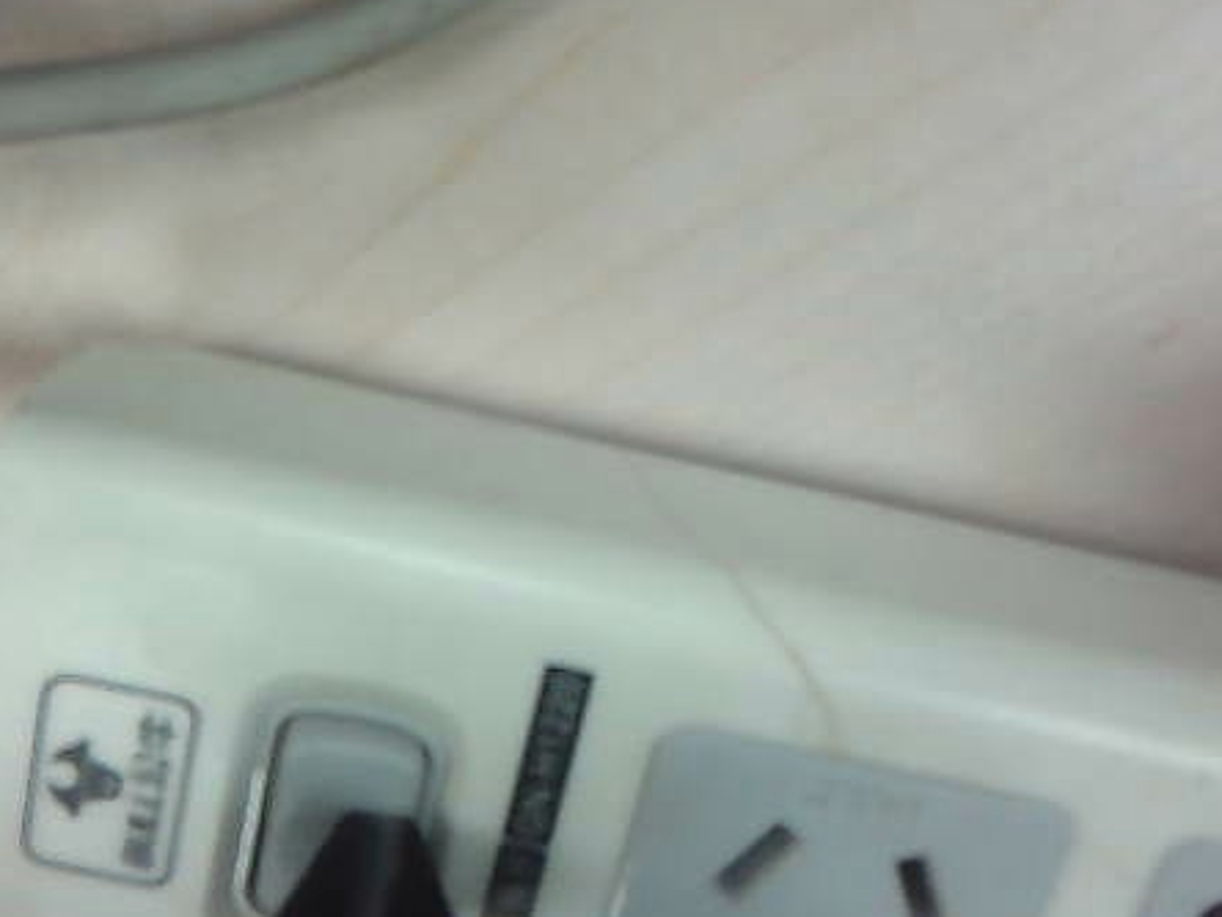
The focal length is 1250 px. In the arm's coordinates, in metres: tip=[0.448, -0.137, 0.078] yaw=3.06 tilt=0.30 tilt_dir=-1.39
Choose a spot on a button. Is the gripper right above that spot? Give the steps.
Button: pixel (331, 813)
Where the gripper would land: (439, 633)
Gap right in the picture ≈ -0.003 m
Gap up in the picture ≈ 0.003 m
Picture right, in the arm's axes = (cos(yaw), sin(yaw)) = (cos(3.06), sin(3.06)) = (-0.997, 0.082)
Picture up, in the arm's axes = (-sin(yaw), cos(yaw)) = (-0.082, -0.997)
Move = gap right * picture right + gap up * picture up = -0.003 * (-0.997, 0.082) + 0.003 * (-0.082, -0.997) = (0.003, -0.003) m
Goal = tip + move = (0.448, -0.137) + (0.003, -0.003) = (0.451, -0.140) m
Length of the move = sqrt(0.003^2 + (-0.003)^2) = 0.004 m
Lined up (within 0.02 m)? 0.004 < 0.02, so yes
